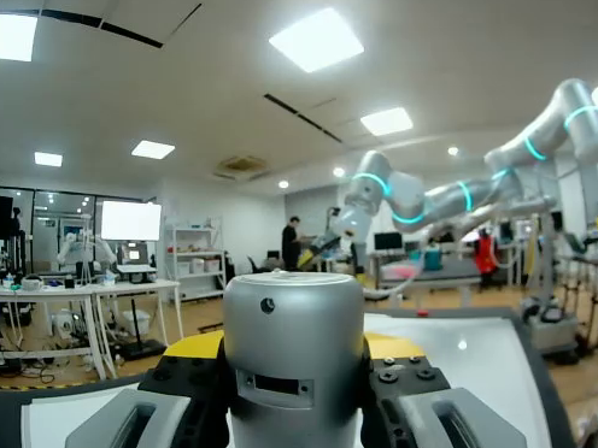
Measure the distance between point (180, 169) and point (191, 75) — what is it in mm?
2808

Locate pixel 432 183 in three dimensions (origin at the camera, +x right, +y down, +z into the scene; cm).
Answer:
(278.3, -84.5, 479.0)

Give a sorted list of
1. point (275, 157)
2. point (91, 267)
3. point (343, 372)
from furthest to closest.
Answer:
1. point (275, 157)
2. point (91, 267)
3. point (343, 372)

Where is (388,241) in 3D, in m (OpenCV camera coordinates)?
(1.794, 0.350, 4.889)

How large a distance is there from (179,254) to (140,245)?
2.436m

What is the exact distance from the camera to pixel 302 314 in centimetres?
7.3

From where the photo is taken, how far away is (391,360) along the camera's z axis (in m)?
0.079

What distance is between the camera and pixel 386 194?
65.8 cm

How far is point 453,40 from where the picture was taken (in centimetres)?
150.6

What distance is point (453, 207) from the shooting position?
619 mm

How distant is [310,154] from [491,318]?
4.170 metres

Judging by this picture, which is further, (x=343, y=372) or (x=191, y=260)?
(x=191, y=260)

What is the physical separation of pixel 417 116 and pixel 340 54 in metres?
1.689

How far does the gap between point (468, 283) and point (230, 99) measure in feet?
9.207

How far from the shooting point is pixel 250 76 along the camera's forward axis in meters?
2.175

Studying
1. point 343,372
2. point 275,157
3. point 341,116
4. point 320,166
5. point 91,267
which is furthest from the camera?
point 320,166

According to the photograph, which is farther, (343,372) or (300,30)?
(300,30)

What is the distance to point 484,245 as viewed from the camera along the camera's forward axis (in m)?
3.419

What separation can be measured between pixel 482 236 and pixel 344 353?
4.559 metres

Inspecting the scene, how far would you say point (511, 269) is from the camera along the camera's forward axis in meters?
3.510

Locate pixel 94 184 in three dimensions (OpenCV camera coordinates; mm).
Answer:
(-4530, -873, 4289)

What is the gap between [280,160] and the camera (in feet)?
15.168

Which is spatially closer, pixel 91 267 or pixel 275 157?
pixel 91 267
